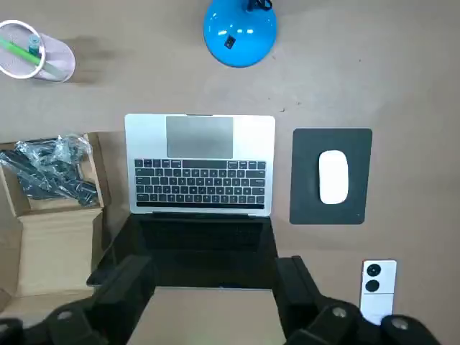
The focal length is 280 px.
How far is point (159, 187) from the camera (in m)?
0.59
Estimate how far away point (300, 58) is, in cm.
54.1
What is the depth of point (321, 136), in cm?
57.0
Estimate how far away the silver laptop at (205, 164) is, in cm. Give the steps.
Physical size: about 30.5 cm
Opposite edges: (127, 163), (272, 166)
Size in pixels = sqrt((272 - 127)^2 + (166 - 163)^2) = 145 px
Depth = focal length * physical size / size in pixels = 280 * 30.5 / 145 = 58.9 cm
